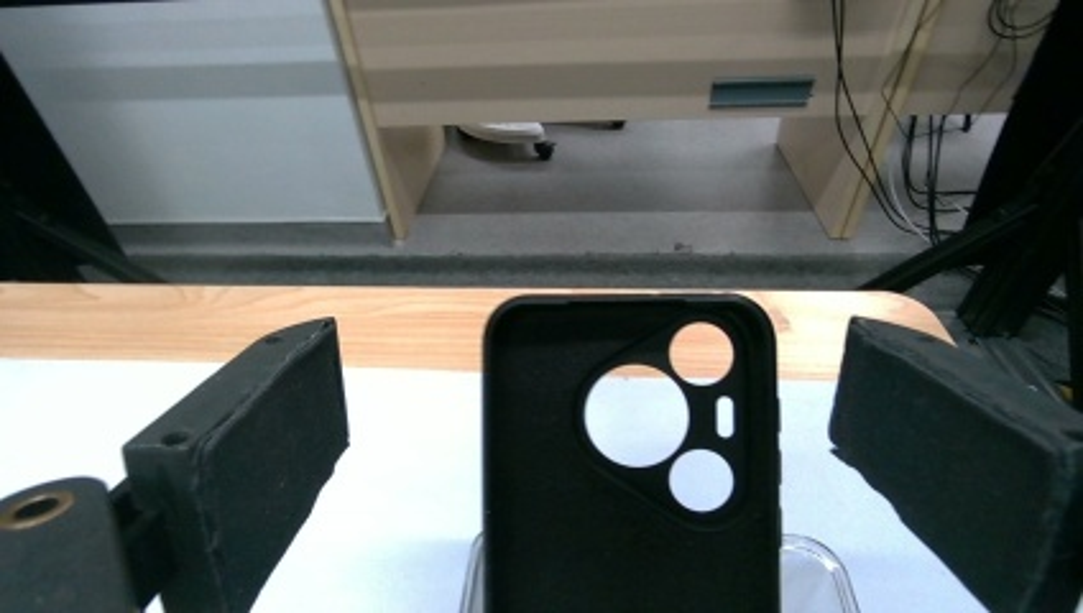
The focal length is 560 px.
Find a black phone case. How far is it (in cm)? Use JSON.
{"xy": [598, 545], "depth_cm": 15.2}
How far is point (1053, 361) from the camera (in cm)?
111.9
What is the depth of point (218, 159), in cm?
140.8
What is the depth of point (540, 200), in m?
1.68
